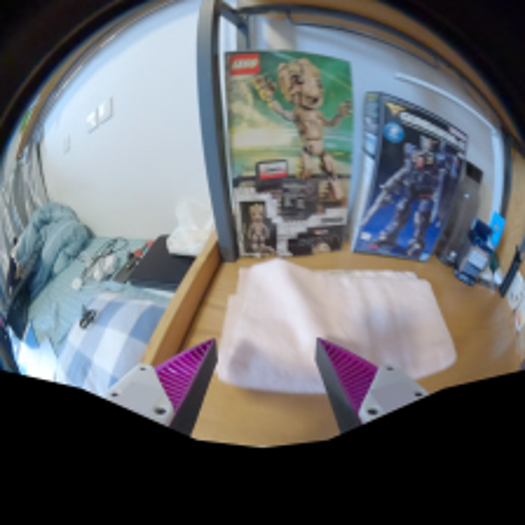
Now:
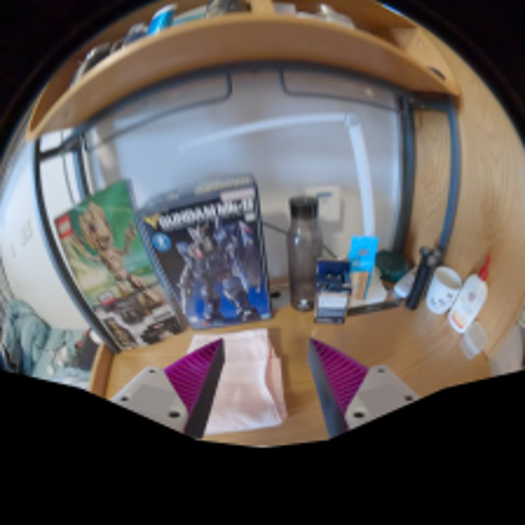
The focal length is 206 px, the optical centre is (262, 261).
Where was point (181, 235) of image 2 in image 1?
[413, 137]
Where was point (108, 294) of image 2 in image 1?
[281, 164]
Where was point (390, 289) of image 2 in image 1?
[493, 273]
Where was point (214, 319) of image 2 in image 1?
[384, 244]
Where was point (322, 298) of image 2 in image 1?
[473, 254]
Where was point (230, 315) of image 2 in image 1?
[402, 243]
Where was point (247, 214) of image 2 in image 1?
[459, 152]
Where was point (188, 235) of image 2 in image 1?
[419, 141]
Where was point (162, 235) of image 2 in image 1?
[398, 126]
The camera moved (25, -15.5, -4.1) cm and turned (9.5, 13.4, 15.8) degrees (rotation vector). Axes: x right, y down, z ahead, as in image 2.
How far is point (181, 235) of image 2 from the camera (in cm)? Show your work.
Same point in image 1: (413, 137)
Lens distortion: too large to triangulate
Estimated depth ~ 30.9 cm
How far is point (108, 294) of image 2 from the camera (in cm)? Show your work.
Same point in image 1: (281, 164)
Lens distortion: too large to triangulate
Estimated depth ~ 33.6 cm
